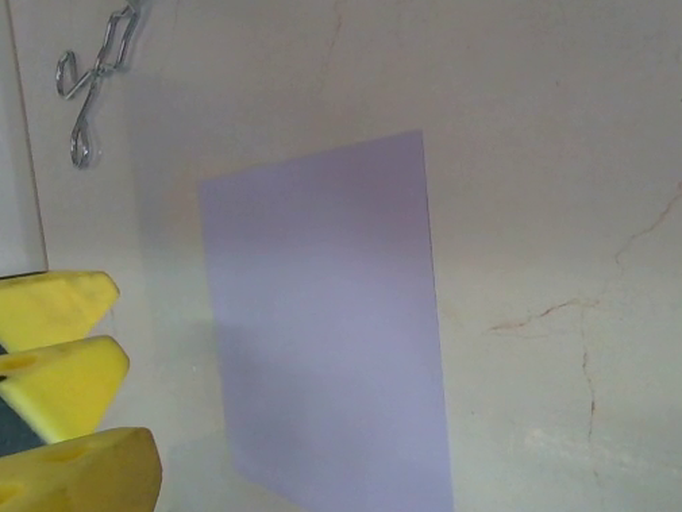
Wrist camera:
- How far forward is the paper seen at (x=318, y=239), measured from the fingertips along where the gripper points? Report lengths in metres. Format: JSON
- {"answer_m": 0.171}
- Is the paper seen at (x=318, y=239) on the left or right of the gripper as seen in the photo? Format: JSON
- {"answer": "left"}
